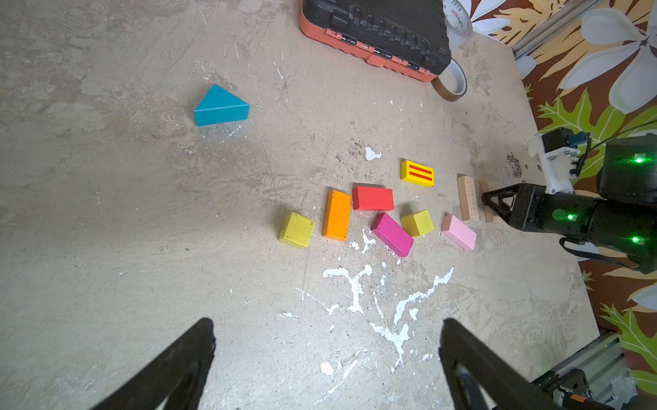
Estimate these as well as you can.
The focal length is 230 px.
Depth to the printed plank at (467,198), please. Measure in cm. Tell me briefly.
Approximately 40.9 centimeters.
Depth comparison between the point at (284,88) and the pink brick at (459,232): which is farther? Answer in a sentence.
I'd go with the pink brick at (459,232).
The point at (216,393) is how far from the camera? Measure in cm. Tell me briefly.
Somewhere near 21.9 centimeters.
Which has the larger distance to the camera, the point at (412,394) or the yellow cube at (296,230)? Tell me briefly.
The point at (412,394).
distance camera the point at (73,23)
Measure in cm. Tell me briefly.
23.7 centimeters.
